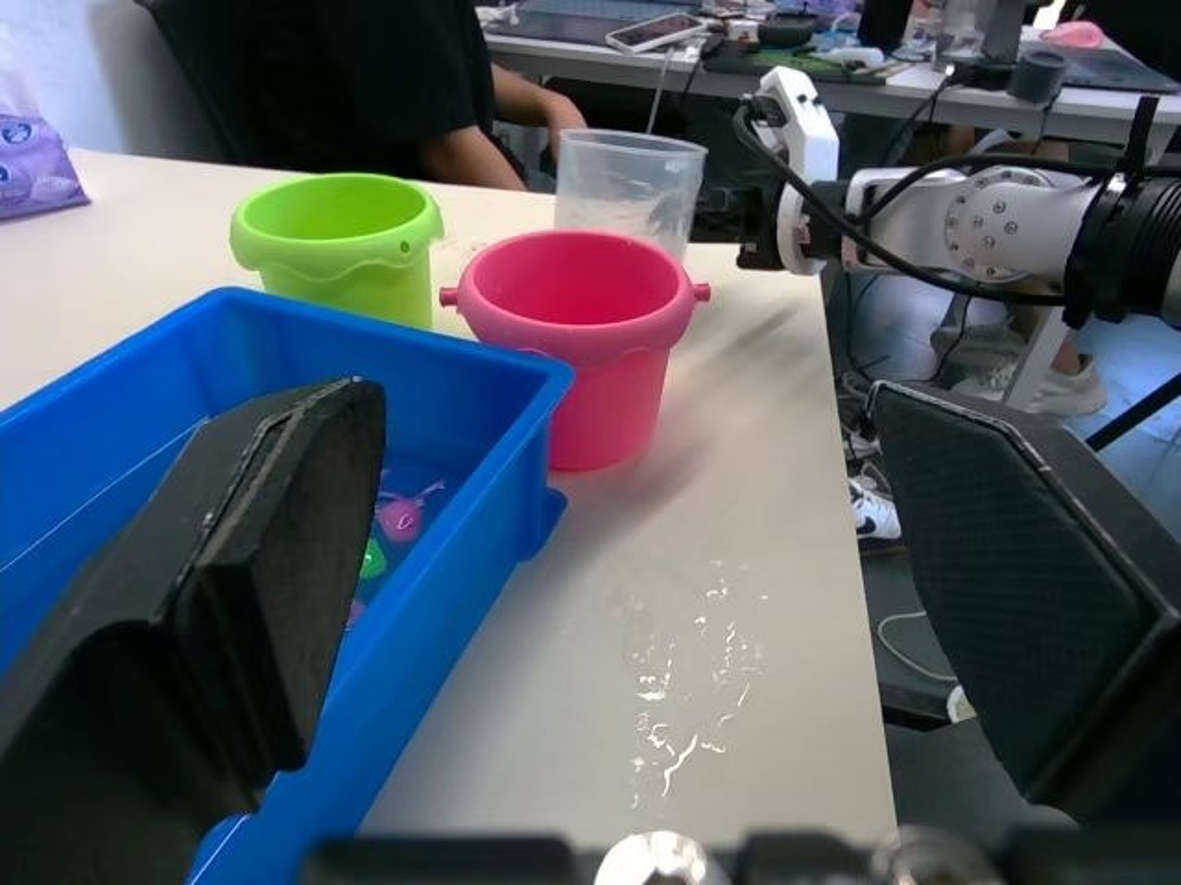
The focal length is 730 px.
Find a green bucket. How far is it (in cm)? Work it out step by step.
Pixel: (322, 259)
Opposite edges: (236, 213), (428, 258)
Apparent size = sqrt((428 - 236)^2 + (258 - 213)^2) = 197 px
True size ≈ 10.5 cm
Depth = focal length * true size / apparent size = 730 * 10.5 / 197 = 38.9 cm
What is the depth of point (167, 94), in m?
0.87
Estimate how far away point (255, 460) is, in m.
0.07
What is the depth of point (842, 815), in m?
0.23
